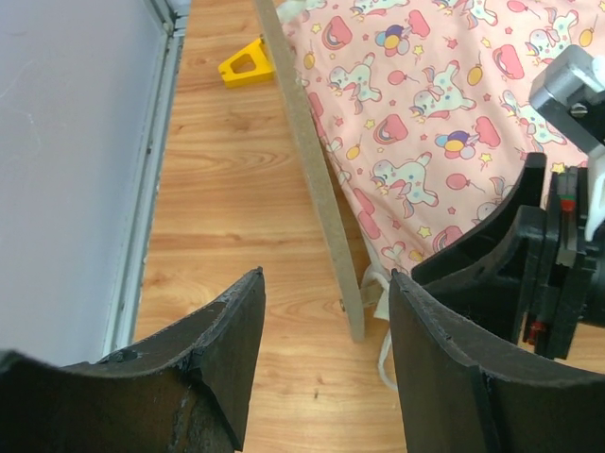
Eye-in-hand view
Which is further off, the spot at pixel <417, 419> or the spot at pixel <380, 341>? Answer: the spot at pixel <380, 341>
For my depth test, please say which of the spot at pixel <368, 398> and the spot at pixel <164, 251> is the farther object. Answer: the spot at pixel <164, 251>
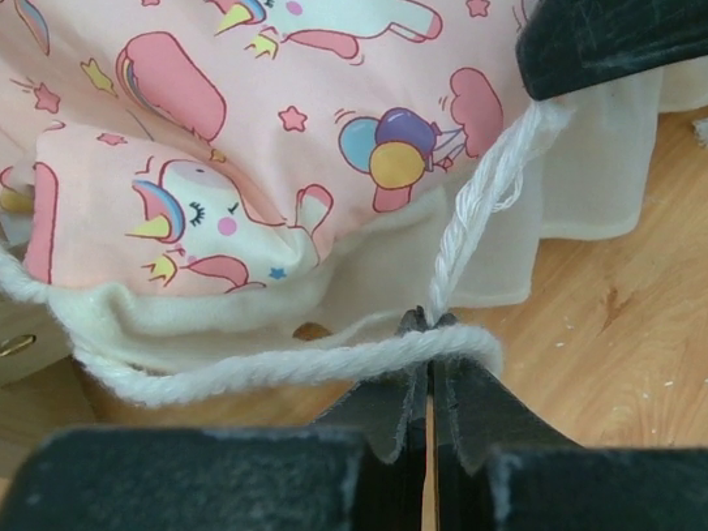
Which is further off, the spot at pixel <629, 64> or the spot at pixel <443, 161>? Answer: the spot at pixel <443, 161>
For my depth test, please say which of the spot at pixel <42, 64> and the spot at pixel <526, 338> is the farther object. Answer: the spot at pixel <526, 338>
